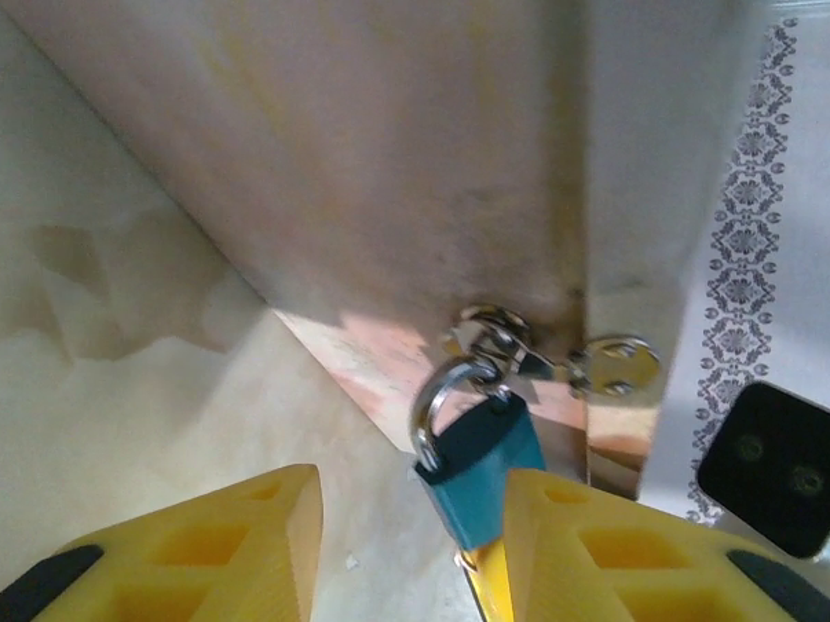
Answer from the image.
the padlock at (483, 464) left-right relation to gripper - Right
